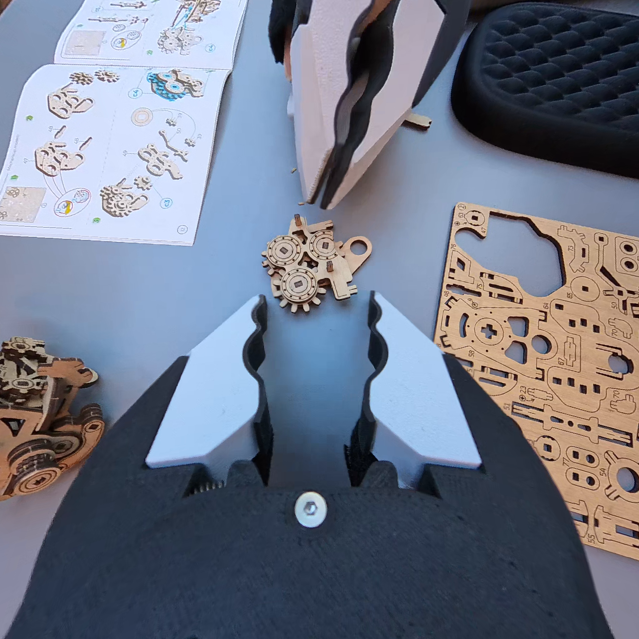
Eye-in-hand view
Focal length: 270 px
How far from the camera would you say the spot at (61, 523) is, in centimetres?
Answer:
5.2 centimetres
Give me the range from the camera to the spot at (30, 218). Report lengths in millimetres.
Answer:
175 millimetres
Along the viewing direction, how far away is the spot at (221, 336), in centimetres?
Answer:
10.2 centimetres
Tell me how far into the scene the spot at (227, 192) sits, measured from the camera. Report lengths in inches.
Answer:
7.0 inches
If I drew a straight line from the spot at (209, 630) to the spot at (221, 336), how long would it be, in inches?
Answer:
3.0 inches
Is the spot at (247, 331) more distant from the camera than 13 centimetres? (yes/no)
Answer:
no
